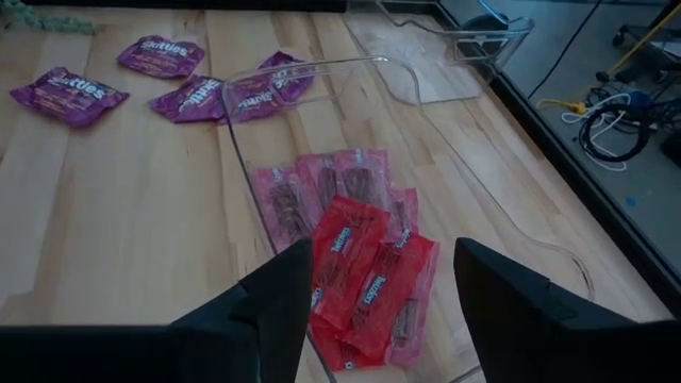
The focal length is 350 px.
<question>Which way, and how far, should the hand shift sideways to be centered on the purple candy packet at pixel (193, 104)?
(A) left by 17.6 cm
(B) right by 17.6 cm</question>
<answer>(A) left by 17.6 cm</answer>
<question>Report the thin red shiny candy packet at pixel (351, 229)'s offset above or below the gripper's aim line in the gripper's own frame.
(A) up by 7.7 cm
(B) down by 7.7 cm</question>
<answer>(B) down by 7.7 cm</answer>
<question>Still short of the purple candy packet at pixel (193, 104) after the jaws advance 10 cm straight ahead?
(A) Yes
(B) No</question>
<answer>(A) Yes</answer>
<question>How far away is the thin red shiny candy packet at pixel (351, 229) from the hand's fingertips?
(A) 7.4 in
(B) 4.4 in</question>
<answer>(A) 7.4 in</answer>
